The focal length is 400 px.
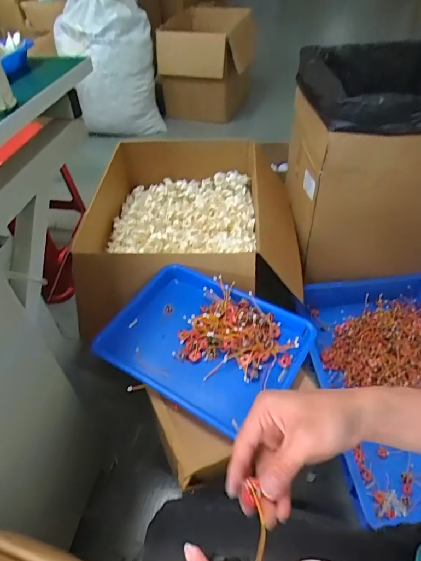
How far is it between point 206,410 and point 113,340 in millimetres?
208

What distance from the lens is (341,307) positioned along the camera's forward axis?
1.126 meters

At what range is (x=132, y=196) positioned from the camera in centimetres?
127.0

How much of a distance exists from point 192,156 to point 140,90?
2.583ft

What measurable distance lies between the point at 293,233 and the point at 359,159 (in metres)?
0.506

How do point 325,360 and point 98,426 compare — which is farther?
point 325,360

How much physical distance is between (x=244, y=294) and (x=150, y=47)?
162.3 centimetres

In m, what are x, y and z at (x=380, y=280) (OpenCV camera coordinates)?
(0.480, 0.001, 1.116)

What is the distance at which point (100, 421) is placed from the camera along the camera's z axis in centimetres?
89.1

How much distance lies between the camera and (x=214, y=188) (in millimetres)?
1263

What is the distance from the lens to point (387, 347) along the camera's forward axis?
39.77 inches

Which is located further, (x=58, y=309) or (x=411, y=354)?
(x=58, y=309)

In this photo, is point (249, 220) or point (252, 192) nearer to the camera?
point (249, 220)

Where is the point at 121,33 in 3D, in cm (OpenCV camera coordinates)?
(-39.6, -109.5, 175.3)

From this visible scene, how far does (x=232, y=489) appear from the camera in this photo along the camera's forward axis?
325mm

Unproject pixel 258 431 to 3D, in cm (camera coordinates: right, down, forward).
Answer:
(4.2, 13.2, 34.7)

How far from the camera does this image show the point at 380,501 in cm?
79.8

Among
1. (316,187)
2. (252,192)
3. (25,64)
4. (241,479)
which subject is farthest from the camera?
(252,192)

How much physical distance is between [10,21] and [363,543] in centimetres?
254.6

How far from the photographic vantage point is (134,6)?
166.4 cm

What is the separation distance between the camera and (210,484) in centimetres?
59.6

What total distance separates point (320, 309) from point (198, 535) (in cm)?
76.5

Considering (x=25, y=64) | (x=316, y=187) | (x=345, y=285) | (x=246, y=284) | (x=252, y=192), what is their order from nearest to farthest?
(x=25, y=64) < (x=246, y=284) < (x=316, y=187) < (x=345, y=285) < (x=252, y=192)
